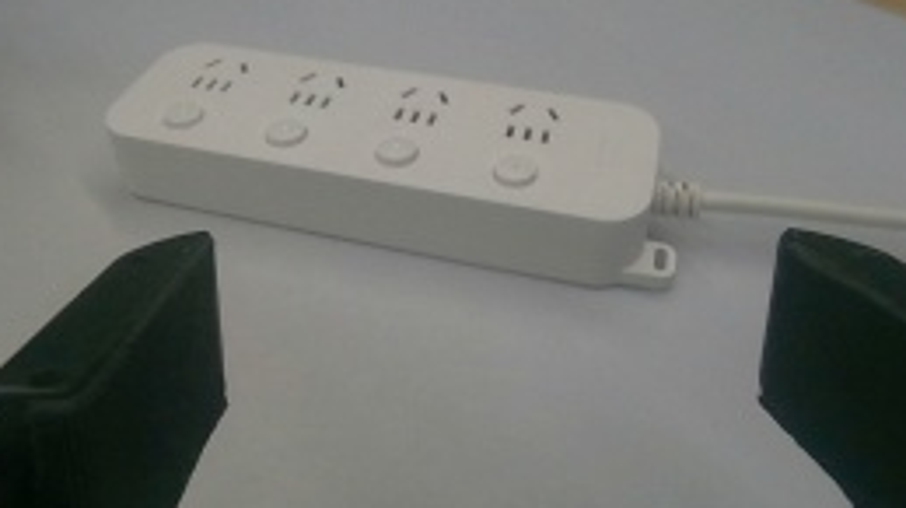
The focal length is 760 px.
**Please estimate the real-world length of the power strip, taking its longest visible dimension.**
Judging from the image, the power strip is about 19.9 centimeters long.

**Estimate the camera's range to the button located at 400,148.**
Measured from the camera, the button located at 400,148 is 26.5 centimeters away.

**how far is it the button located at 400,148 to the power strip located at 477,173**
The button located at 400,148 and the power strip located at 477,173 sit about 2.9 centimeters from each other.

